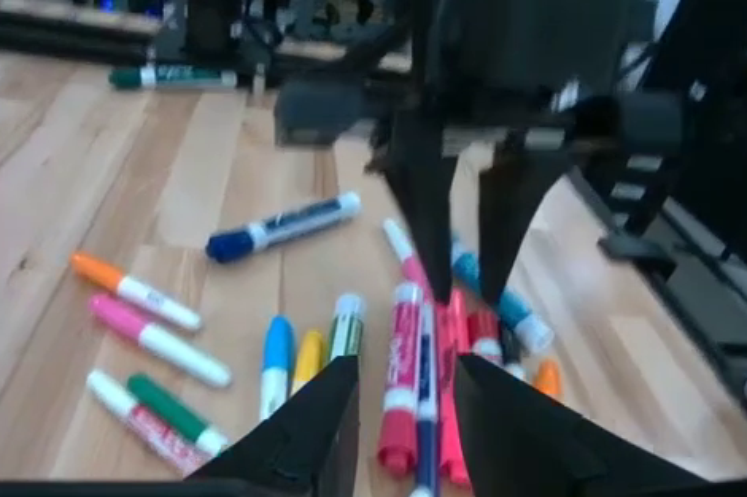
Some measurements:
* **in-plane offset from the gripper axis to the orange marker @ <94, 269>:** Left 16.0 cm, down 3.0 cm
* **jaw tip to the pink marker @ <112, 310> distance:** 20.8 cm
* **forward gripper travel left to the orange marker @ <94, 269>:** 17.3 cm
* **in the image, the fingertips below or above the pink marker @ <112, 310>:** Below
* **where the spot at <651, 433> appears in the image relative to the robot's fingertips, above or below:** Below
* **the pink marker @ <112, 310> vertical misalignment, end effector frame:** Down 4.4 cm
